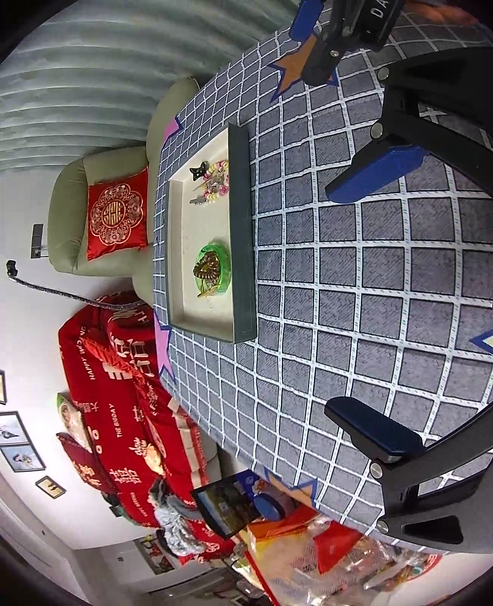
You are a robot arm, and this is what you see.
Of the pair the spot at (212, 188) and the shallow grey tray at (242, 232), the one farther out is the spot at (212, 188).
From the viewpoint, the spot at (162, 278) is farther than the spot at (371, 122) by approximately 37.1 cm.
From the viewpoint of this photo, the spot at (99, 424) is 126.8 cm away.
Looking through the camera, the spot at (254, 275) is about 28.2 cm away.
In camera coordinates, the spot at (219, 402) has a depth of 37.3 cm.
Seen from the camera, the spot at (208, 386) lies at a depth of 39.9 cm.
